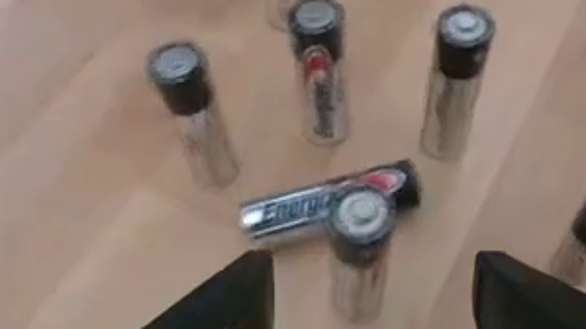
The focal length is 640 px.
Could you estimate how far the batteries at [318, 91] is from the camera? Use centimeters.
17.7 centimeters
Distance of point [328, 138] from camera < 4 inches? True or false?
False
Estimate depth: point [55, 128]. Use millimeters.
215 millimeters
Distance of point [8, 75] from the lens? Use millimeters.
230 millimeters
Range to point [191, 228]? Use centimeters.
18.9 centimeters
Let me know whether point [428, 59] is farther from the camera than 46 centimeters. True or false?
False
